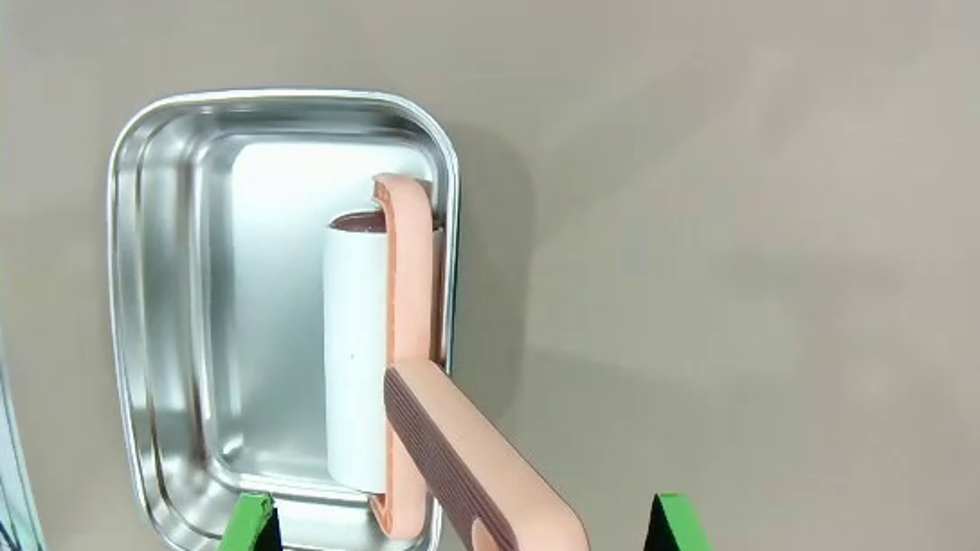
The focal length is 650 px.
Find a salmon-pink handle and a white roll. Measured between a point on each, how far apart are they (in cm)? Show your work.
Salmon-pink handle: pixel (525, 539), depth ≈ 12.0 cm
White roll: pixel (353, 251), depth ≈ 22.0 cm
Offset across the image ≈ 8.6 cm
Depth offset = 22.0 − 12.0 = 10.0 cm
Straight-line distance = √(offset across the image² + depth offset²) = √(8.6² + 10.0²) = 13.2 cm
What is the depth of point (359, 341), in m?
0.227
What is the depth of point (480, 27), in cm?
23.7
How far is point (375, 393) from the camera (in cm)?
22.9
